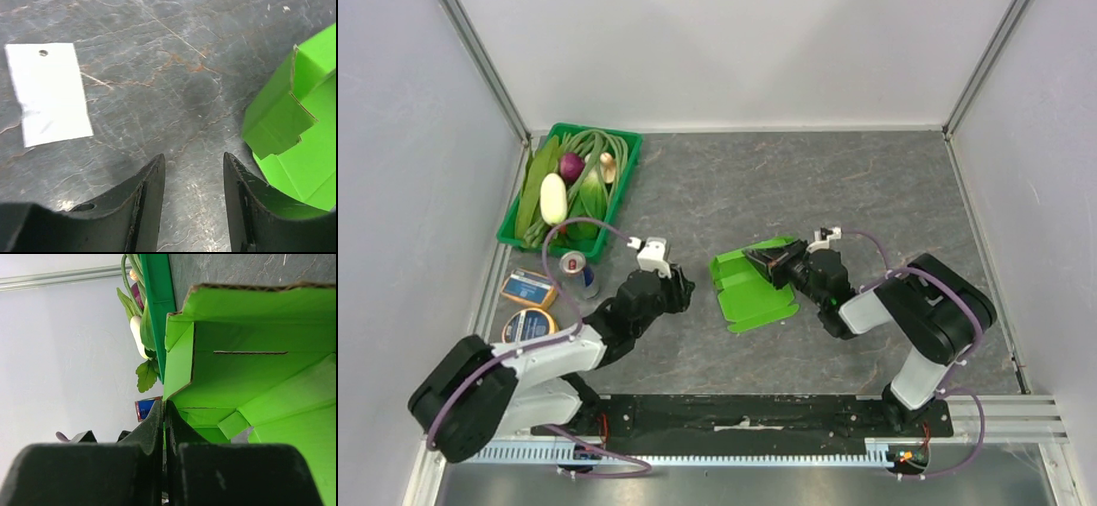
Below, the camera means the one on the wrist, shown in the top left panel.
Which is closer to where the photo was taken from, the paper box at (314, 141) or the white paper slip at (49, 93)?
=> The white paper slip.
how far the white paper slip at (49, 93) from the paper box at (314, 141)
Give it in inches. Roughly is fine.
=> 9 inches.
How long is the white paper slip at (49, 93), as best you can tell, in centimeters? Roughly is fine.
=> 8 centimeters.
